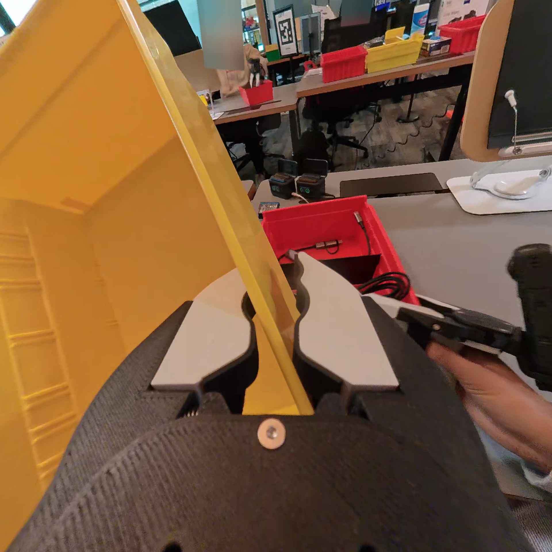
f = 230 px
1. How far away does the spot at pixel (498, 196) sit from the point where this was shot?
It's roughly 531 mm from the lens.
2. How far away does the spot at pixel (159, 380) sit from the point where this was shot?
It's roughly 64 mm from the lens.
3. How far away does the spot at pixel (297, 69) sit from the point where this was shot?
It's roughly 3300 mm from the lens.
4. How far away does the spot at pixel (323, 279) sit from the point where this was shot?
It's roughly 105 mm from the lens.
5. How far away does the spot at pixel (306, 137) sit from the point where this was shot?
It's roughly 2051 mm from the lens.
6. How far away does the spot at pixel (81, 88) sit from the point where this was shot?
It's roughly 176 mm from the lens.
